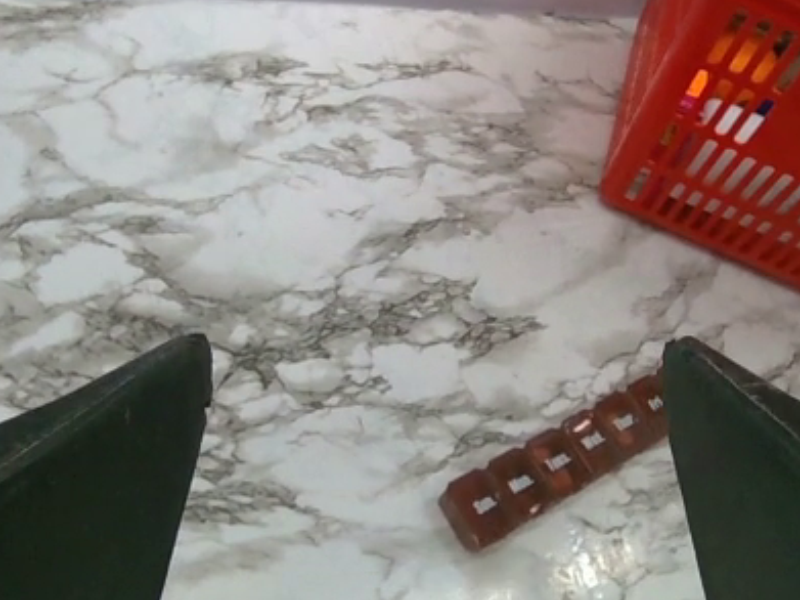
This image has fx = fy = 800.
Is the dark red pill organiser strip leftwards compared to the claw?
No
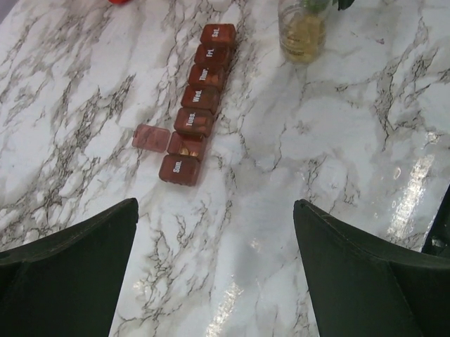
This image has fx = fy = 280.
Is the bottle at column 302, row 17 leftwards compared to the claw?
No
